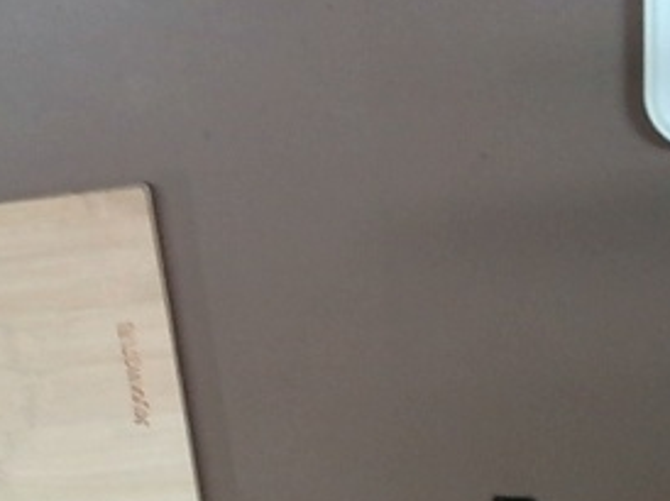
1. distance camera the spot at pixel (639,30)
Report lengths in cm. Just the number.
56.0
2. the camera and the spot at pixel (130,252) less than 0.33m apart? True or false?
False.
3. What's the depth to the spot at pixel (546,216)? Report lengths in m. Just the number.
0.587
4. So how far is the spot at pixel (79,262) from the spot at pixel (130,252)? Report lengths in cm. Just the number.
3.3
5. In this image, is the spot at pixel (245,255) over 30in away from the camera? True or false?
False.
